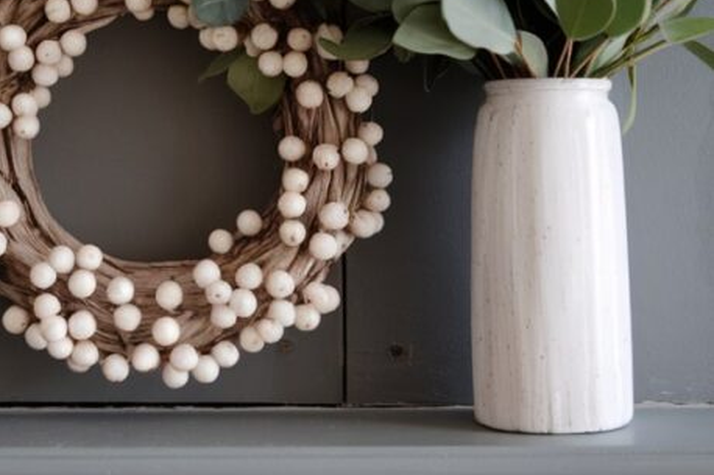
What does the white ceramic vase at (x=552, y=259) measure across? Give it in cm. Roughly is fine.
9 cm
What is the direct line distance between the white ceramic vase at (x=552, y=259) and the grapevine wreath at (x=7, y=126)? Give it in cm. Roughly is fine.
34 cm
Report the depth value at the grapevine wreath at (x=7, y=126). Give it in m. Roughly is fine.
1.31 m
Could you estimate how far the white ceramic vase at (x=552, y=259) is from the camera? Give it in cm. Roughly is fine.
123 cm
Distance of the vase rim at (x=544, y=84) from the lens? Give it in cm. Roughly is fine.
124 cm
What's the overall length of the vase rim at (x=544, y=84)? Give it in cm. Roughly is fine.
7 cm
